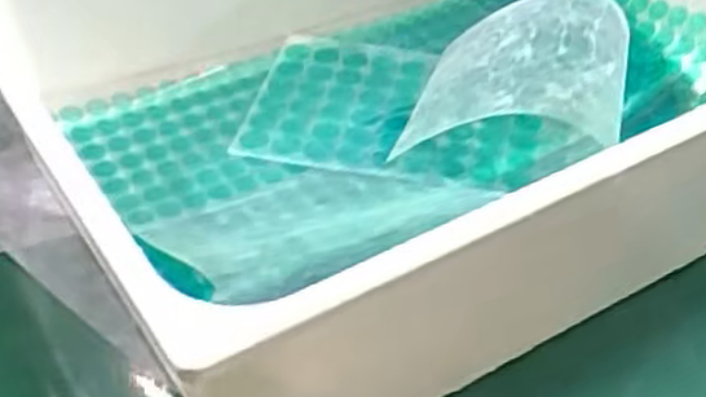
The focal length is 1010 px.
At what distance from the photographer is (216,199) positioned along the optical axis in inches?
18.00

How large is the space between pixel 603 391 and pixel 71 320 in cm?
22.0

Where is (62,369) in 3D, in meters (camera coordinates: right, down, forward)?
(-0.116, 0.068, 0.408)

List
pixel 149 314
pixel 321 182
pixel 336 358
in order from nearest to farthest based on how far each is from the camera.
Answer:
1. pixel 149 314
2. pixel 336 358
3. pixel 321 182

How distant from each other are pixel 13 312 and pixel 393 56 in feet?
0.785

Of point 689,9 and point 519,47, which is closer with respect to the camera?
point 519,47

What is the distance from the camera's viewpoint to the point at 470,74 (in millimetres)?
488

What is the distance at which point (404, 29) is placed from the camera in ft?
1.869

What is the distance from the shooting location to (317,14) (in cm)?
57.3

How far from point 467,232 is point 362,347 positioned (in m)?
0.068

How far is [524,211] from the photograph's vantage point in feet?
1.017

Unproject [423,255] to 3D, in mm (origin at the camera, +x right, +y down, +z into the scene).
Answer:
(21, 17, 297)

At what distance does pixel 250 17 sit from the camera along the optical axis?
0.547 meters

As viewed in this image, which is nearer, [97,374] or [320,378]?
[320,378]

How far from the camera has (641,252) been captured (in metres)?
0.411

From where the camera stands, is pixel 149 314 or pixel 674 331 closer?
pixel 149 314

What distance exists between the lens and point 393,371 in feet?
1.197

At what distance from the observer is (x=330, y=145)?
484 millimetres

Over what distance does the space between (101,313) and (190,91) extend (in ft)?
0.466

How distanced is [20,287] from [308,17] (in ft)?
0.737

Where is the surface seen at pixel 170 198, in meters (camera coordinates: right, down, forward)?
(-0.082, 0.000, 0.454)

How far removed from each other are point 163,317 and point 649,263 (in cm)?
23.4

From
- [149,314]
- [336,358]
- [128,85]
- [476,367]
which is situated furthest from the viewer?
[128,85]
